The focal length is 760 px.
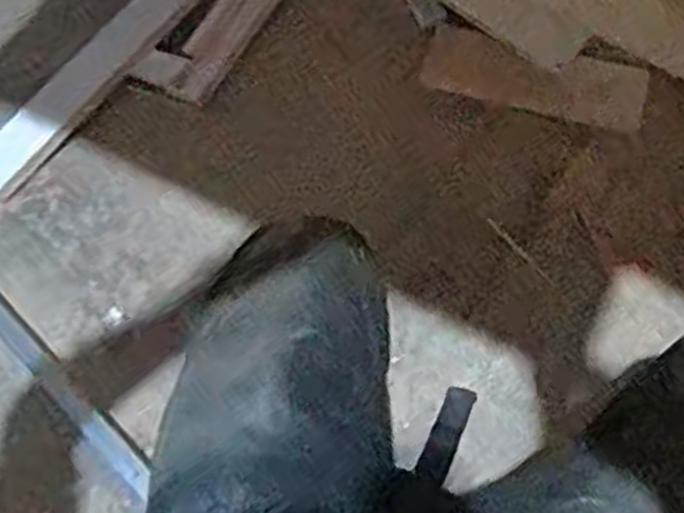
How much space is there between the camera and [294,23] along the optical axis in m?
1.037

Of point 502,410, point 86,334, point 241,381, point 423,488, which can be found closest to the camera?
point 423,488

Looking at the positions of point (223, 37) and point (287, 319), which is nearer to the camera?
point (287, 319)

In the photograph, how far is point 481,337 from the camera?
2.947 ft

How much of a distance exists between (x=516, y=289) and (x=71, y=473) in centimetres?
51.8

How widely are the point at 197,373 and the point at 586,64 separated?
62.4 cm

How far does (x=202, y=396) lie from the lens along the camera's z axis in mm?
628

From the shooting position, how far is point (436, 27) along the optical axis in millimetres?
1005

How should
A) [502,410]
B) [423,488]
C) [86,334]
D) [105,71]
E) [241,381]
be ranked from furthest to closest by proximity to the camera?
[105,71] > [86,334] > [502,410] > [241,381] > [423,488]

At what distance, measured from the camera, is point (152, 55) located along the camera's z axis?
40.71 inches

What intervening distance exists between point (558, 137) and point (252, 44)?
429 millimetres

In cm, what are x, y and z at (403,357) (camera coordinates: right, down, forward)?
(7.4, 11.6, 90.1)

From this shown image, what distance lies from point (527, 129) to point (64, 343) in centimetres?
59.7

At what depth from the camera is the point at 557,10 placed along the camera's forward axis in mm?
934

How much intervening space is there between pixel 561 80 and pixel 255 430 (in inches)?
24.20

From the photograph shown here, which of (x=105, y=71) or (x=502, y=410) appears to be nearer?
(x=502, y=410)

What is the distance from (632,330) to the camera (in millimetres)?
847

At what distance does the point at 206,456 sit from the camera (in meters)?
0.596

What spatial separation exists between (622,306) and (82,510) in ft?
2.031

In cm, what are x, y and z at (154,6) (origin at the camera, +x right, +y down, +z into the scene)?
(-23.9, -32.9, 103.5)

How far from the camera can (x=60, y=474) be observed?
0.914 metres

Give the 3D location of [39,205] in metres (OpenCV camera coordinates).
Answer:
(-0.360, -0.067, 1.022)

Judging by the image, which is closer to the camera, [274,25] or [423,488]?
[423,488]
